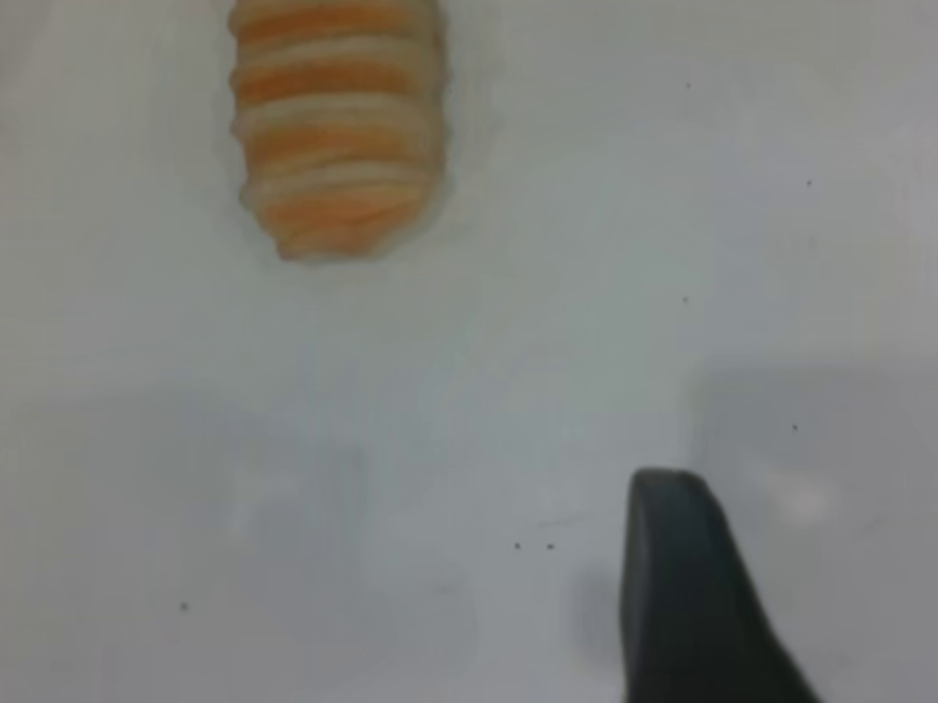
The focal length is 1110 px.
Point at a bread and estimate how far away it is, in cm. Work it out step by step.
Pixel: (337, 128)
Edges: (239, 44), (439, 39)
Span in pixels = √((439 − 239)² + (44 − 39)²) = 200 px
Physical span ≈ 6.0 cm
Depth = focal length × physical span / span in pixels = 1110 × 6.0 / 200 = 33.3 cm
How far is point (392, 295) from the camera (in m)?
0.343
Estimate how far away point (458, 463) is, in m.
0.331
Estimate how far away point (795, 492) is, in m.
0.313
